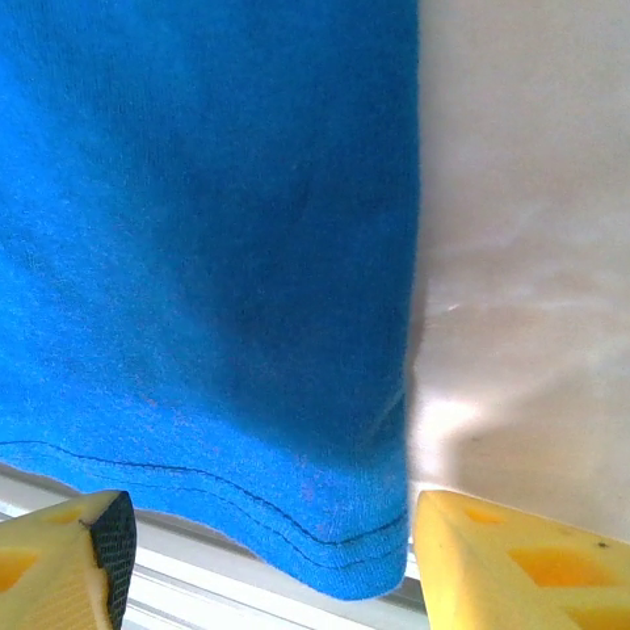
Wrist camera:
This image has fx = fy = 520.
- the blue t-shirt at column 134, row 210 in-plane end effector correction: 2.3 centimetres left and 5.2 centimetres up
- the blue t-shirt depth along approach from the gripper tips: 1.5 centimetres
